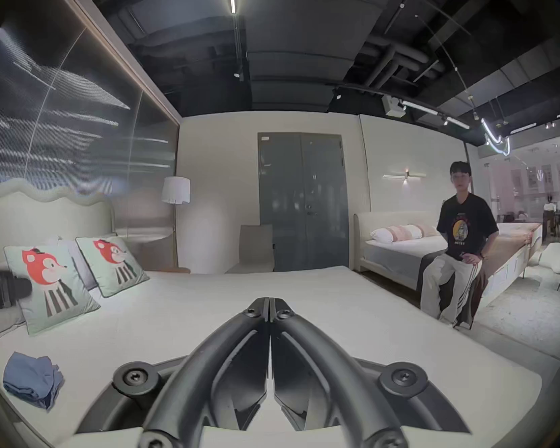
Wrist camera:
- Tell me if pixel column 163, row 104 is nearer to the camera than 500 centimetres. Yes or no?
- yes
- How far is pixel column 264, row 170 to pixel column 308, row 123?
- roughly 1152 millimetres
